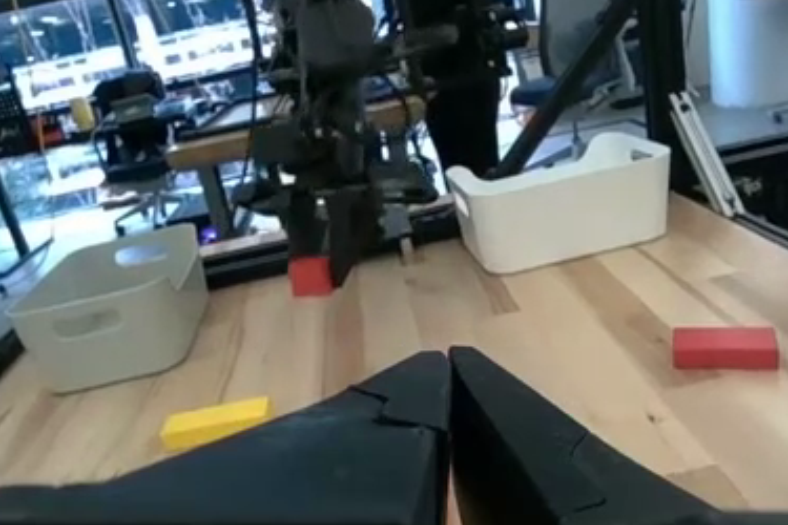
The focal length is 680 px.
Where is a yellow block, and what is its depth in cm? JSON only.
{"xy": [200, 425], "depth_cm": 46.5}
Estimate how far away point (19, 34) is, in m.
3.807
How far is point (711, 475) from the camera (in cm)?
34.3
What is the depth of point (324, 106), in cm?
53.0
